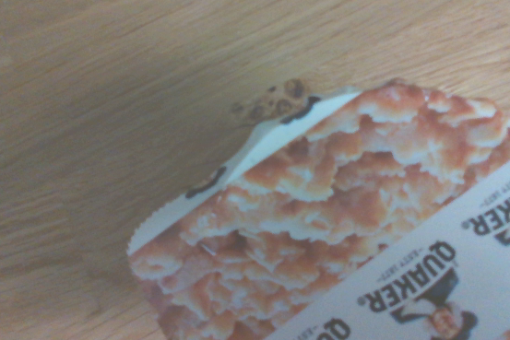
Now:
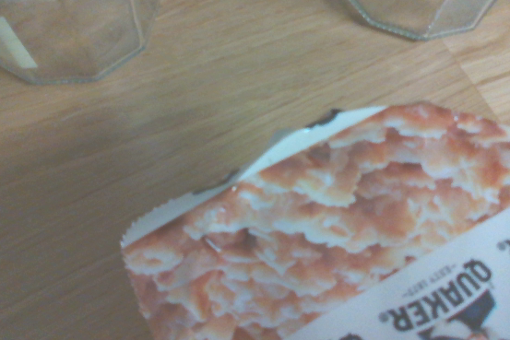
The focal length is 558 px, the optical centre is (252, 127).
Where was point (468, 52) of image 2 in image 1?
out of view
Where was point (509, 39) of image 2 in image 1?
out of view
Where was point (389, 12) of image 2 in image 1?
out of view
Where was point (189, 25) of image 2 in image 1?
out of view
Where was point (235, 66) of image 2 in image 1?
out of view
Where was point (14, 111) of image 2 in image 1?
out of view
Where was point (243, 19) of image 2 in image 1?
out of view
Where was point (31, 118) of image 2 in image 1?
out of view
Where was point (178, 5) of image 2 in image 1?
out of view
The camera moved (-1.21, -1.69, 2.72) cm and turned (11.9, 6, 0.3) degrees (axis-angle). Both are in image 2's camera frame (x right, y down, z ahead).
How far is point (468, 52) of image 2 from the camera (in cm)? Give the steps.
In image 1: out of view, so can't triangulate
Depth by eye ~ 24.3 cm
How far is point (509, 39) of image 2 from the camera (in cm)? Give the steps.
In image 1: out of view, so can't triangulate
Depth by eye ~ 24.8 cm
